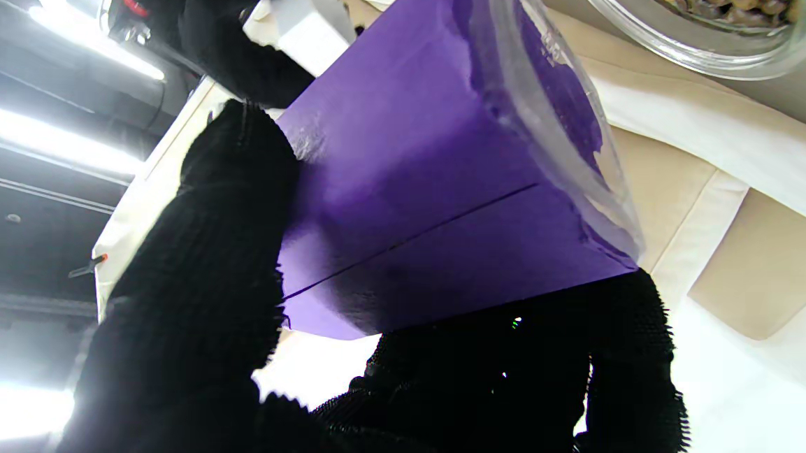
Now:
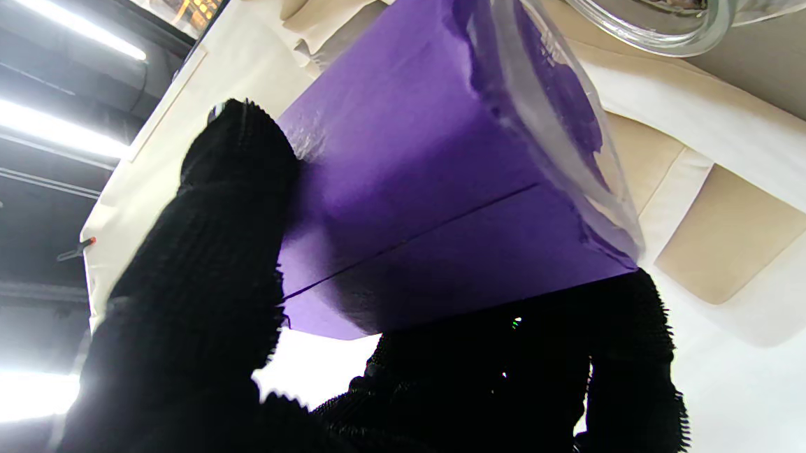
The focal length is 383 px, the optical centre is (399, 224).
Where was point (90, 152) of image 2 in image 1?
[107, 169]
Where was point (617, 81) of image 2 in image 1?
[641, 101]
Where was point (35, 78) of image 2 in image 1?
[56, 97]
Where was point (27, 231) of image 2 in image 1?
[41, 246]
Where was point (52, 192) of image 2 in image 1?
[67, 207]
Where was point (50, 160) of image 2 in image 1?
[67, 176]
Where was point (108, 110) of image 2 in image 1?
[125, 128]
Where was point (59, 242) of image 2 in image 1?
[71, 257]
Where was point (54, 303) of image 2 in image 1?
[65, 317]
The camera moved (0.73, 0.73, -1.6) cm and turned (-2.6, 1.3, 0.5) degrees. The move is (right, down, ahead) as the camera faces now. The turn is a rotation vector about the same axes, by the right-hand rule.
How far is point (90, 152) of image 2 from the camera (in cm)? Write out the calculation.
Same point in image 1: (107, 169)
Lens distortion: small
Without the rotation = (107, 169) rotated by (2.6, -1.3, -0.5) degrees = (90, 153)
Disparity in y = 153 - 152 = 1 px, too small to triangulate
Estimated depth ≈ 293.1 cm
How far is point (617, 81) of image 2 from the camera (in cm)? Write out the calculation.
Same point in image 1: (641, 101)
Lens distortion: small
Without the rotation = (641, 101) rotated by (2.6, -1.3, -0.5) degrees = (632, 81)
Disparity in x = 632 - 617 = 15 px
Pixels from centre = 632 - 399 = 233 px
Depth = (focal length · move right - pixels from centre · move ahead) / disparity = (383 · 0.73 - 233 · (-1.6)) / 15 = (279.59 - (-372.8)) / 15 = 652.39 / 15 = 43.5 cm
